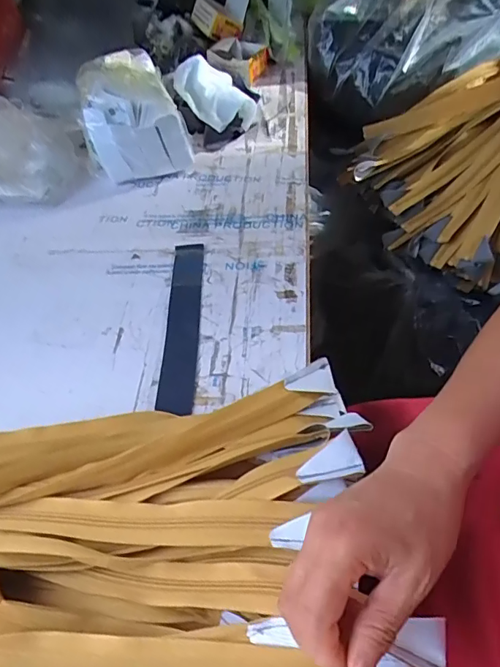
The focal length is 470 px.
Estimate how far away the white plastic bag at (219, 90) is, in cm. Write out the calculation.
Endpoints: (181, 63), (247, 130)
Physical size ≈ 15.4 cm
Size in the image = √((247 - 181)² + (130 - 63)²) = 94 px
Distance = focal length × physical size / size in the image = 470 × 15.4 / 94 = 77.0 cm
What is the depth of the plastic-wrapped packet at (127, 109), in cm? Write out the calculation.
Endpoints: (109, 54), (150, 179)
Physical size ≈ 19.8 cm
Size in the image = √((150 - 109)² + (179 - 54)²) = 132 px
Distance = focal length × physical size / size in the image = 470 × 19.8 / 132 = 70.5 cm
